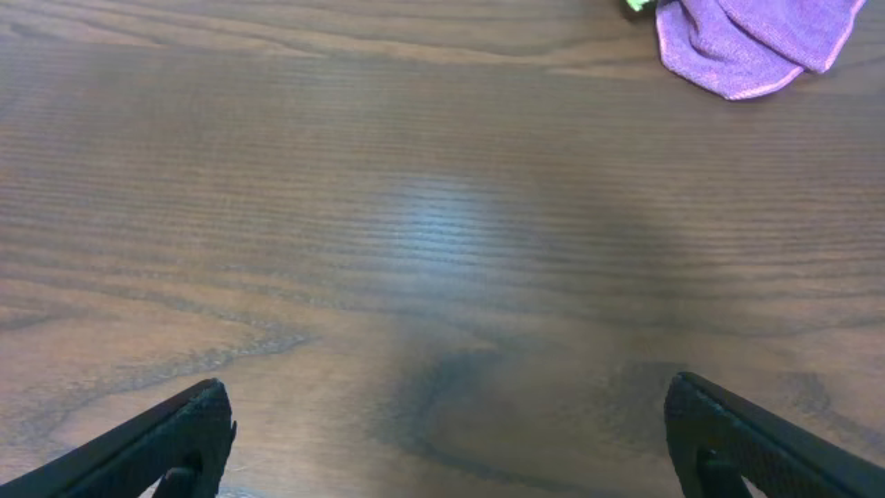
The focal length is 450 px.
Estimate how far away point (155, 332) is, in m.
0.19
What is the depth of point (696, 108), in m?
0.27
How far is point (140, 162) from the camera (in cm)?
23.6
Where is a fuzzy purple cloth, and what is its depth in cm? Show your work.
Pixel: (739, 43)
Edge pixels: (661, 49), (840, 49)
Apparent size = 840 − 661 = 179 px
True size ≈ 10.7 cm
Depth = focal length × true size ÷ apparent size = 450 × 10.7 ÷ 179 = 26.9 cm
